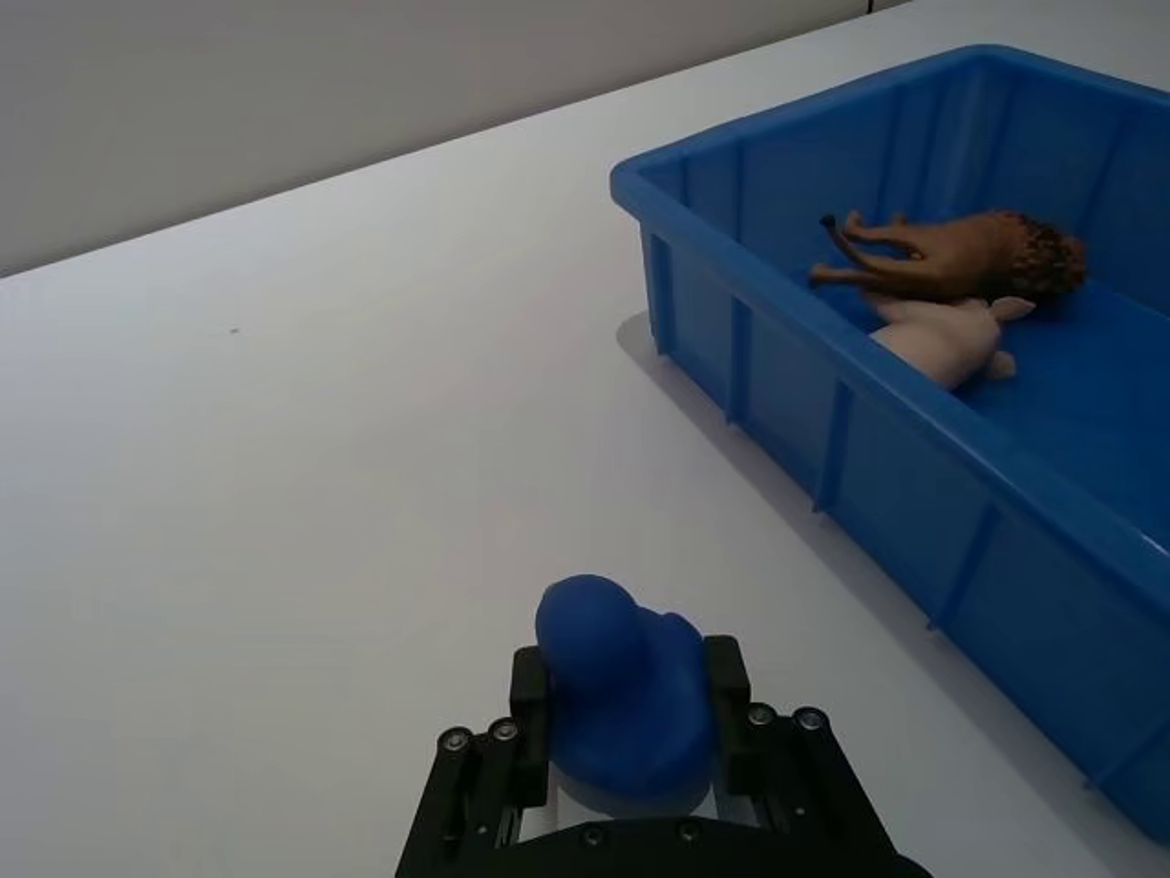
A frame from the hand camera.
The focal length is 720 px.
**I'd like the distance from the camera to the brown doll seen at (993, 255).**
~243 mm

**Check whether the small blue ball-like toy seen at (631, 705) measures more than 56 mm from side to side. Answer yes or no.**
No

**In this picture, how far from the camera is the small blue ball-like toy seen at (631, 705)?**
~162 mm

